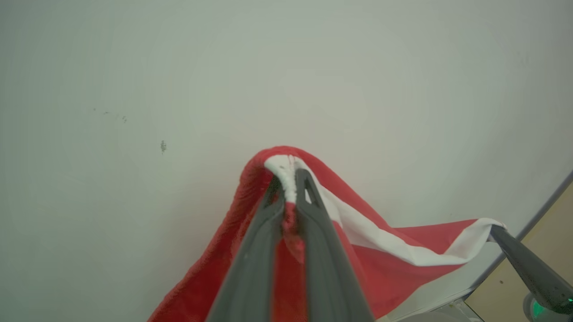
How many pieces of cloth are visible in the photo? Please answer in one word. One
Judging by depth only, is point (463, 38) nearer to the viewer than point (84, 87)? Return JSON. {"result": false}
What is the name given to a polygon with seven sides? A polygon with seven sides is called a heptagon.
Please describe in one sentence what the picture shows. A close-up view shows a red and white cloth held by dark gripper fingers in front of a plain pale surface, with another dark tool holding the cloth at the right.
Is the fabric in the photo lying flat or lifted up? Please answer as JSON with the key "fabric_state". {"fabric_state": "lifted up"}
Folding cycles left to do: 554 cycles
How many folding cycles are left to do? 554 cycles
